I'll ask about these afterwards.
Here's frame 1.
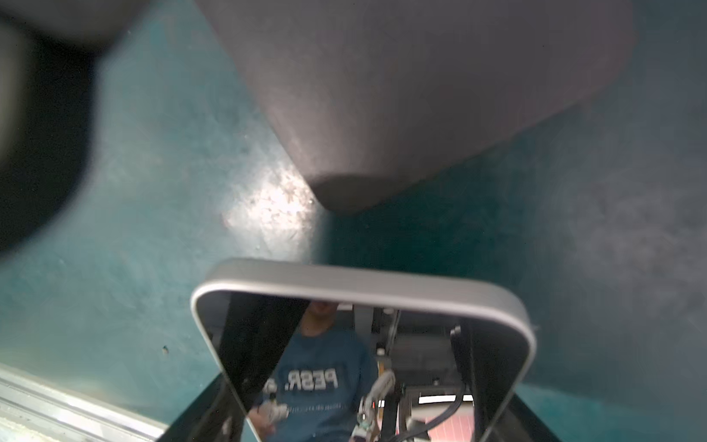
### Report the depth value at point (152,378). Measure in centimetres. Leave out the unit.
16.5

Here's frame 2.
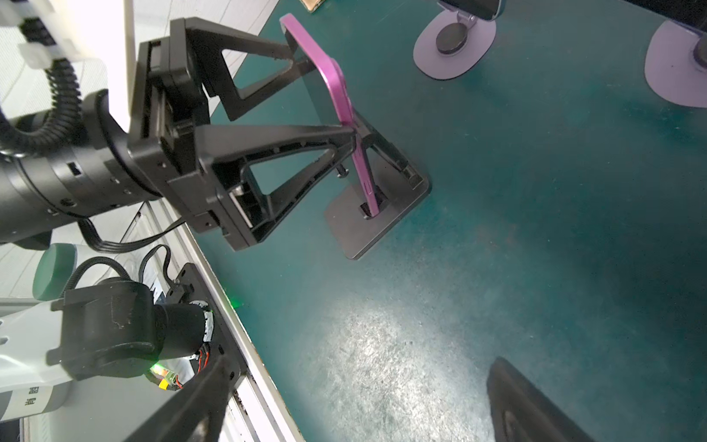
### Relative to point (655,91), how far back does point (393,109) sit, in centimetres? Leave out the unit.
12.1

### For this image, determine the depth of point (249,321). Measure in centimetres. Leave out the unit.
37.8

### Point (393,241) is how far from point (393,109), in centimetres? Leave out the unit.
14.6

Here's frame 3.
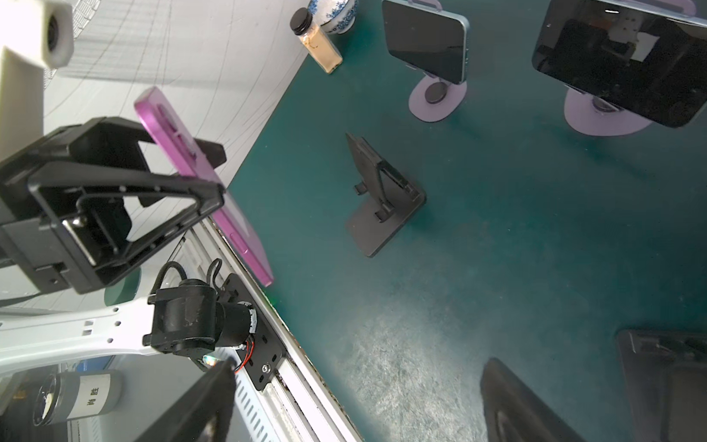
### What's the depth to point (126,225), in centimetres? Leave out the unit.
18.4

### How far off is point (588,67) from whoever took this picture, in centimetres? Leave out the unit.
26.7

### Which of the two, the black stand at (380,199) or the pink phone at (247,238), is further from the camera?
black stand

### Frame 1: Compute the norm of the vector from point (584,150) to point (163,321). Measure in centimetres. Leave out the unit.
16.9

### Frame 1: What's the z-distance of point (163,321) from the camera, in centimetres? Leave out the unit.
13.9

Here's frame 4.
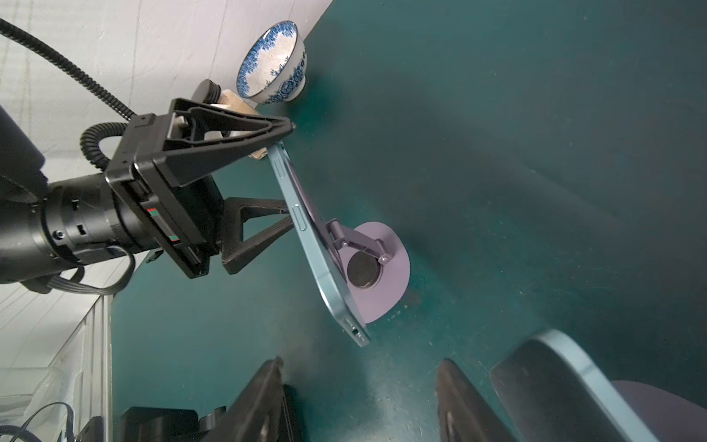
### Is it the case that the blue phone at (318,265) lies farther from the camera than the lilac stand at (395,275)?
Nope.

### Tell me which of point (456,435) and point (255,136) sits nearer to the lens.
point (456,435)

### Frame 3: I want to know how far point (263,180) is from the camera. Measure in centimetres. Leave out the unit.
60.3

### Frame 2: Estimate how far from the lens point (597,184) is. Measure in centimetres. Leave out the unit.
22.3

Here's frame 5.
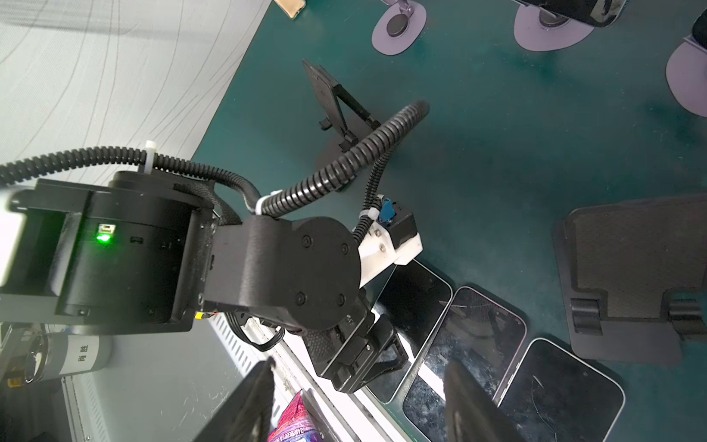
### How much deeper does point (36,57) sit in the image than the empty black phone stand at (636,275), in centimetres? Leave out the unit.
28.3

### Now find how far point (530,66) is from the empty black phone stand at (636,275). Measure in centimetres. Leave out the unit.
24.3

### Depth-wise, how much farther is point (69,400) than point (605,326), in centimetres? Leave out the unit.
45.9

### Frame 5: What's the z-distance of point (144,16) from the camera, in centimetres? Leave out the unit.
53.0

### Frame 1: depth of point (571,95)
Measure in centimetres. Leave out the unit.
6.1

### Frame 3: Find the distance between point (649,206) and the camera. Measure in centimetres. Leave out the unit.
27.0

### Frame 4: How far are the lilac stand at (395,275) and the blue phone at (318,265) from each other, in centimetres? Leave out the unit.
12.6

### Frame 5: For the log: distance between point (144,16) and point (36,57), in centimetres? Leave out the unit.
17.6

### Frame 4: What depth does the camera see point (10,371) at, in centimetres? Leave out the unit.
55.4

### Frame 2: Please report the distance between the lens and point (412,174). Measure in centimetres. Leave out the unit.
27.9

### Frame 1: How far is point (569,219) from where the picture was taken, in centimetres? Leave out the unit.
7.2

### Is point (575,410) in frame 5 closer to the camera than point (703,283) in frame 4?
Nope.

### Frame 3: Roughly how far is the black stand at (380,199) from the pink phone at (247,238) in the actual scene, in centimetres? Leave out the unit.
18.4

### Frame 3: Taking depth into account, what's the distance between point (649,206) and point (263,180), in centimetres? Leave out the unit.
57.5

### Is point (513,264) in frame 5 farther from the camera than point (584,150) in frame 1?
Yep.

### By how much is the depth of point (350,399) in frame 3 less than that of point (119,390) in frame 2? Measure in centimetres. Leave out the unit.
11.0

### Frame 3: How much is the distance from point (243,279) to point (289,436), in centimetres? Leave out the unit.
25.2

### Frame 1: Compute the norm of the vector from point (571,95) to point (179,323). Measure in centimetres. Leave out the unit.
16.2

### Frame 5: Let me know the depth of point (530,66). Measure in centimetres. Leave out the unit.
32.4

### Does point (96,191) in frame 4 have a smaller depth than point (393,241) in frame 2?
Yep.

